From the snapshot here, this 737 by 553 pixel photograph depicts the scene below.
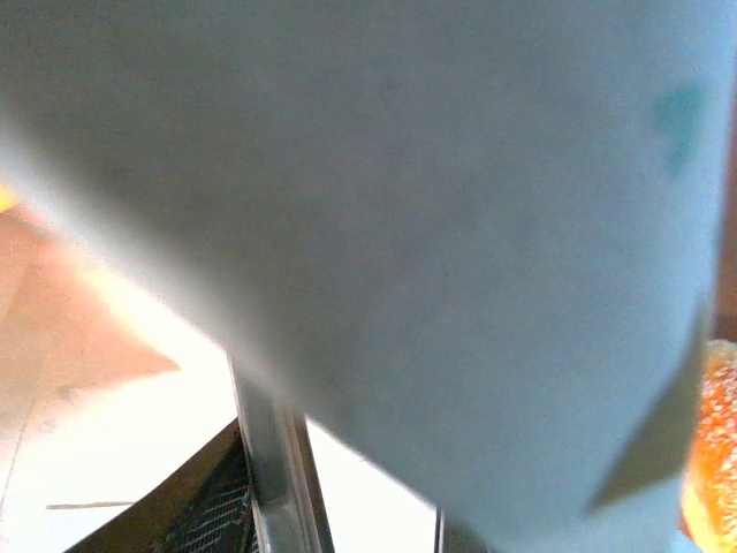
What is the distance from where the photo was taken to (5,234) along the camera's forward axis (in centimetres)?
25.8

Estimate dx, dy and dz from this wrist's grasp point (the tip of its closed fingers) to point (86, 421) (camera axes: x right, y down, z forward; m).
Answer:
(-0.156, 0.048, 0.150)

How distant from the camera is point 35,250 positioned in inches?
10.06

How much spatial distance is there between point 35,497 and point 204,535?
257 mm

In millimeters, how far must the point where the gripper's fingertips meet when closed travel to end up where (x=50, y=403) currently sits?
238

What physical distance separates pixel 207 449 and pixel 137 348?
199 millimetres

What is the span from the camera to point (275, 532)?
0.257ft

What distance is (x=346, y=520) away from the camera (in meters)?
0.230

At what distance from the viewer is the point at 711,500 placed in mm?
172

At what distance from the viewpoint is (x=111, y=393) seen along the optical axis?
24.5 centimetres

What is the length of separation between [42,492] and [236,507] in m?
0.246

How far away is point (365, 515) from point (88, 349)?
175 mm

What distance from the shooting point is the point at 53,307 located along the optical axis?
25.2cm

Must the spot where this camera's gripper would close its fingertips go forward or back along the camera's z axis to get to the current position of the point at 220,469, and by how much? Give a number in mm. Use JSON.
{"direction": "back", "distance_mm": 27}

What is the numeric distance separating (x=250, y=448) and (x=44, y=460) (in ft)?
0.784

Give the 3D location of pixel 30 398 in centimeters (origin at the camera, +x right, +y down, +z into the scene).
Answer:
(-18.9, 6.9, 25.0)

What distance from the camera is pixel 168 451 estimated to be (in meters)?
0.239

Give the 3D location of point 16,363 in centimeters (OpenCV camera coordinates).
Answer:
(-19.9, 5.1, 25.2)

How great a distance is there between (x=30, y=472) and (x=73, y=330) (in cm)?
8.1

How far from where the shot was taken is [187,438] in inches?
9.38

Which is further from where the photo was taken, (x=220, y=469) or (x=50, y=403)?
(x=50, y=403)

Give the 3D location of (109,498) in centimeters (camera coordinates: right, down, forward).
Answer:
(-13.9, 12.1, 24.0)

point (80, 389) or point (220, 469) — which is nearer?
point (220, 469)

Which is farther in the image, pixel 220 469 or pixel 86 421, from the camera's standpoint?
pixel 86 421
